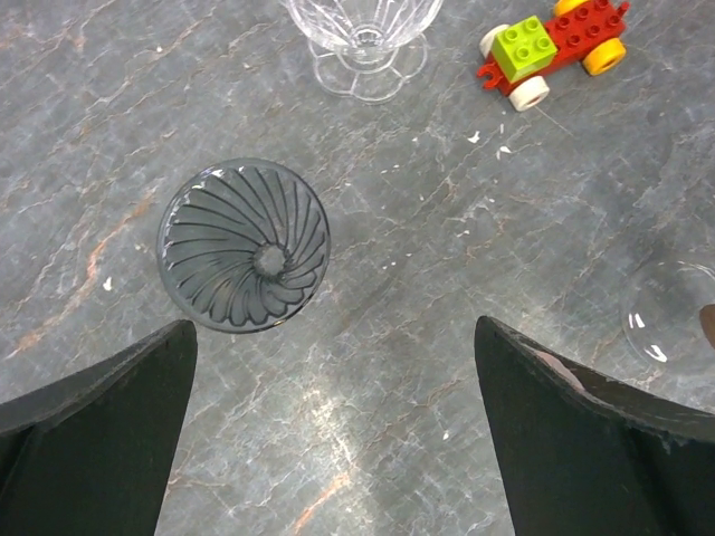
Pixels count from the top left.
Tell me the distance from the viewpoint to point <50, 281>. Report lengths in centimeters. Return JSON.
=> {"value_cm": 38.4}
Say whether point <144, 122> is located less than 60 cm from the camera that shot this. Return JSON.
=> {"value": true}
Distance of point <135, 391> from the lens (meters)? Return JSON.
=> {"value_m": 0.103}
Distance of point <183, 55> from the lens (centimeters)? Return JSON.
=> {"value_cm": 40.6}
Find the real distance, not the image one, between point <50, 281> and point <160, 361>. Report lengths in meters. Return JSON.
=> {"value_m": 0.336}
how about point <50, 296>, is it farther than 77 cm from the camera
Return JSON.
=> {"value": false}
